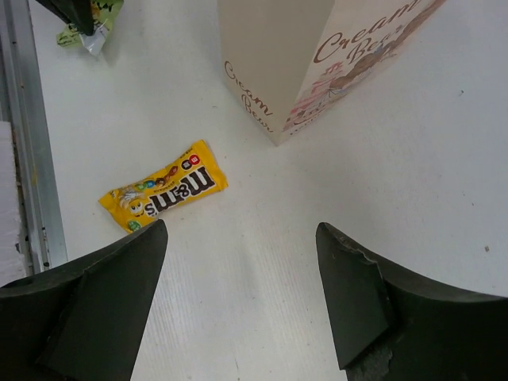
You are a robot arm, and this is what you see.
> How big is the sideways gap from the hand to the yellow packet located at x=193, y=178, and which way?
Left 6.3 centimetres
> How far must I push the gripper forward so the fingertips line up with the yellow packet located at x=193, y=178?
15.1 centimetres
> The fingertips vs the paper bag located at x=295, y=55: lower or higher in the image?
Lower
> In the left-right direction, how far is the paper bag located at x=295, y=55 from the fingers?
Right 3.5 centimetres
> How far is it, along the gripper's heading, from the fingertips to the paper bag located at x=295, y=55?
13.9 centimetres
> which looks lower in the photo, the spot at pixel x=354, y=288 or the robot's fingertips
The spot at pixel x=354, y=288
